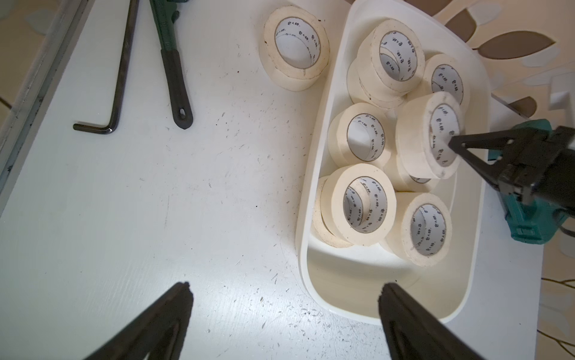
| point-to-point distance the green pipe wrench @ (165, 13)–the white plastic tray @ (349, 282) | 49.7 cm |
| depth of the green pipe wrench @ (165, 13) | 28.8 cm |
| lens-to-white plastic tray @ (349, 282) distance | 36.2 cm |
